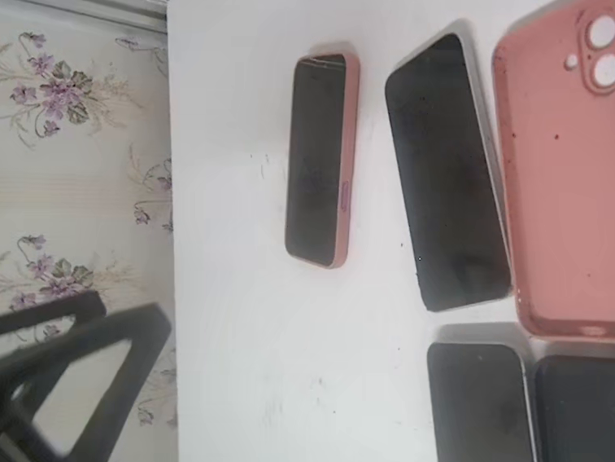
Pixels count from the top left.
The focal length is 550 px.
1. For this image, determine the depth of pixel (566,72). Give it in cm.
25.6
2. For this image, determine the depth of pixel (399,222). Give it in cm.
36.3
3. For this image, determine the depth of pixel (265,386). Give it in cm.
50.9
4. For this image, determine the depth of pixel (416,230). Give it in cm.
33.9
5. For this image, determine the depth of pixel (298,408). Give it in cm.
46.5
